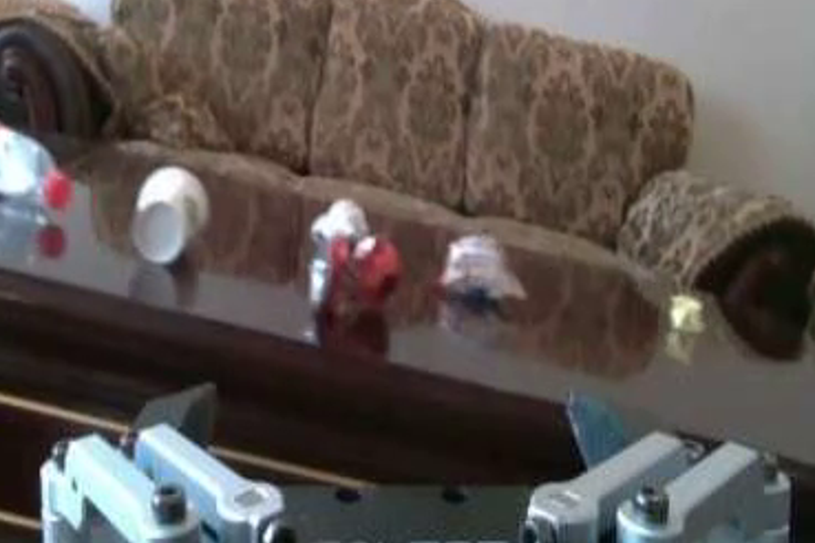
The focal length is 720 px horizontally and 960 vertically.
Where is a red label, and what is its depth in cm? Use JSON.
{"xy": [3, 160], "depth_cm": 93.8}
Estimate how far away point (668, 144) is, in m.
2.572
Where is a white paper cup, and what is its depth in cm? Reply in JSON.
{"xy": [166, 213], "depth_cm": 83.1}
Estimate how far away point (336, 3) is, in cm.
266.6
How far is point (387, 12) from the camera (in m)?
2.641
